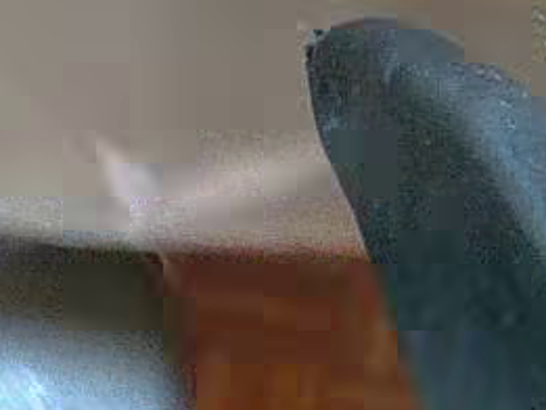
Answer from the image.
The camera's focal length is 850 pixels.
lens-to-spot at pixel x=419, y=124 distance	78mm
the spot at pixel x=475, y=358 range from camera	72mm
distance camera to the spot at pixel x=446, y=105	76mm
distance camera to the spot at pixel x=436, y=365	78mm
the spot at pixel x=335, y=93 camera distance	98mm
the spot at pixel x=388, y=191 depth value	87mm
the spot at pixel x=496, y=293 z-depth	69mm
